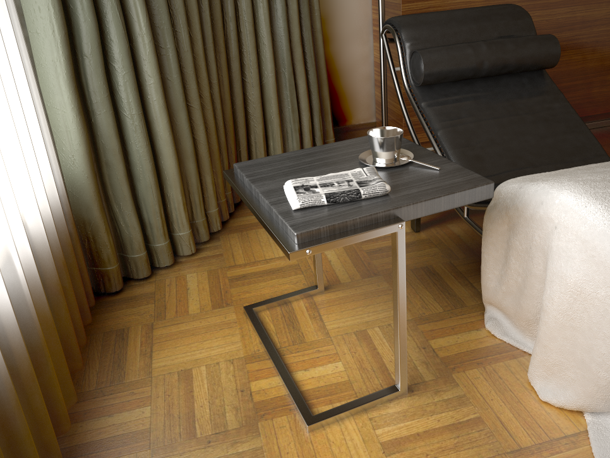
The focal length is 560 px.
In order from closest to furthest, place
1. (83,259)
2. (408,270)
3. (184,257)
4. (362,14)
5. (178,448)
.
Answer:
(178,448)
(83,259)
(408,270)
(184,257)
(362,14)

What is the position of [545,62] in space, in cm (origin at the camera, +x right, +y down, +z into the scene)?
(90, -62, 204)

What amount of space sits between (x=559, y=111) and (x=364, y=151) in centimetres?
91

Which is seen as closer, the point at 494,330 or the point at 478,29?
the point at 494,330

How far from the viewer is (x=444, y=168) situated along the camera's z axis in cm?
143

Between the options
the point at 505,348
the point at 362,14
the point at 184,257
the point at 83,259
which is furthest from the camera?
the point at 362,14

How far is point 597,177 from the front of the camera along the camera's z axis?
1.36m

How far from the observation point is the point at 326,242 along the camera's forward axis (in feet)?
3.89

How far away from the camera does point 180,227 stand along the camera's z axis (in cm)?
211

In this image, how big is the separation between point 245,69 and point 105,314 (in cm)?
121

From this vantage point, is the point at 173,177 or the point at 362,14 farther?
the point at 362,14

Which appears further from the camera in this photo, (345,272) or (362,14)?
(362,14)

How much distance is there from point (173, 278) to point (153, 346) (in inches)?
15.1

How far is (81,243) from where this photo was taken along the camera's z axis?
1.90 metres

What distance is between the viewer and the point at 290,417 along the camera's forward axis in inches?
56.3

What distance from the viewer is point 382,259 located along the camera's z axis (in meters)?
2.06

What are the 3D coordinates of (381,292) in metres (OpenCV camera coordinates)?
(0.25, 0.21, 1.88)

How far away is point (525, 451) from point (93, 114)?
1534 mm

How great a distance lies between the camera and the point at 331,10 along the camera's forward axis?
9.63 ft

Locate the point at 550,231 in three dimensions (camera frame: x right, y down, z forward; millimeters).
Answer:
(585, 6, 1327)

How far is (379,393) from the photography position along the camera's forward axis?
1.45 meters

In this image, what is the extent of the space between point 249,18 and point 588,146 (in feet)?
4.74

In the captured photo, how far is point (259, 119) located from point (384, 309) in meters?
1.18
